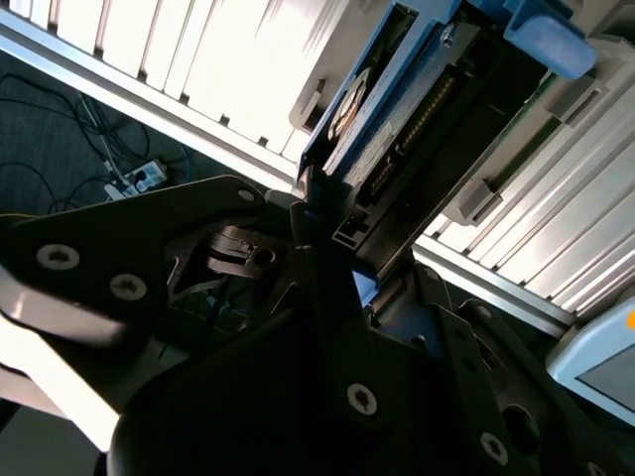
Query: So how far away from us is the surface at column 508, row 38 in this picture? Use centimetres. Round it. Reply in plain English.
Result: Seen from the camera, the surface at column 508, row 38 lies at a depth of 9cm.
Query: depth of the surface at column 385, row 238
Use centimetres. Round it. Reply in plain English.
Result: The surface at column 385, row 238 appears at a camera distance of 12cm.
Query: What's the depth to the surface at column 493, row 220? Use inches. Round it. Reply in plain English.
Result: From the lens, the surface at column 493, row 220 is about 16in away.
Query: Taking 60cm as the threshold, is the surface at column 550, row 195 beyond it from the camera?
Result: No
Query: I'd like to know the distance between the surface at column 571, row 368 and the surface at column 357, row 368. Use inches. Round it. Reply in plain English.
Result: Taking depth into account, the surface at column 571, row 368 and the surface at column 357, row 368 are 19in apart.
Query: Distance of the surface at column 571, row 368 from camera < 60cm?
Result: Yes
